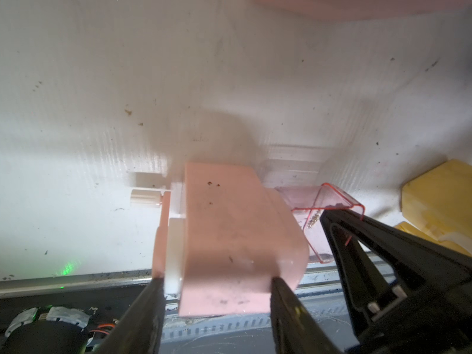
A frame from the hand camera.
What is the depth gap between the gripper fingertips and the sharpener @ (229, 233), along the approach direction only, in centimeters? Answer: Approx. 0.7 cm.
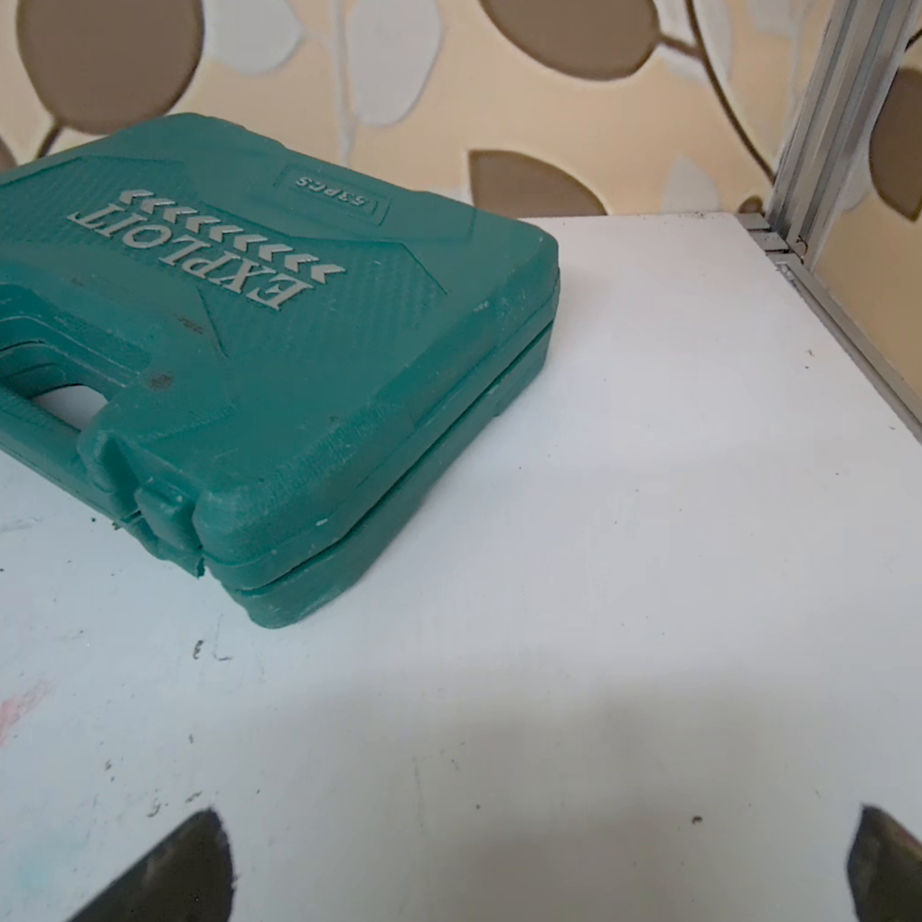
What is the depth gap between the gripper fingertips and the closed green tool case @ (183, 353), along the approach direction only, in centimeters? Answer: Approx. 13.3 cm.
